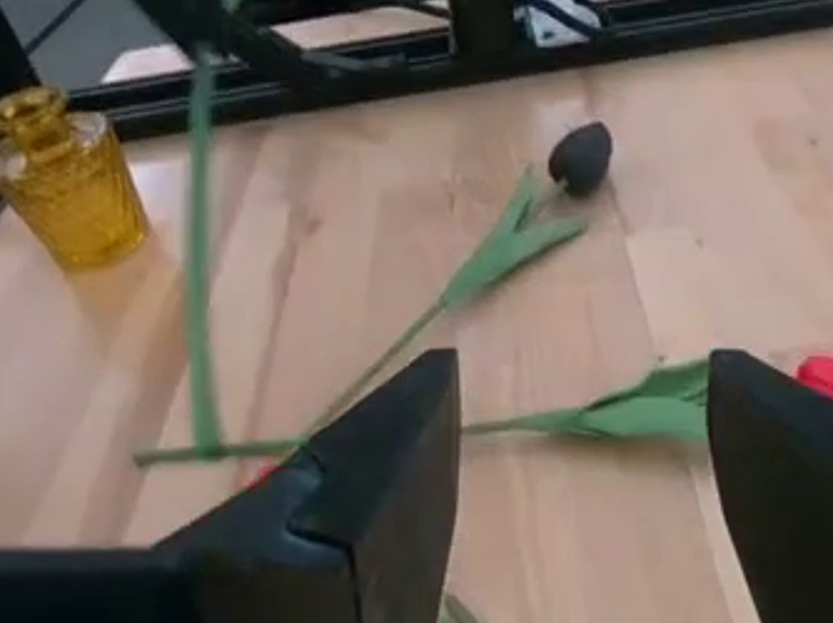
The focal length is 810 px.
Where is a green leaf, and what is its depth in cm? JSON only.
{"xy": [634, 419], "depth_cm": 32.7}
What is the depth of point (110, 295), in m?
0.470
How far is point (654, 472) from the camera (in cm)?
32.3
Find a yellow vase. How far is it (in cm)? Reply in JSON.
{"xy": [56, 160], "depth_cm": 46.0}
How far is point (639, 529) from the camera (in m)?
0.304
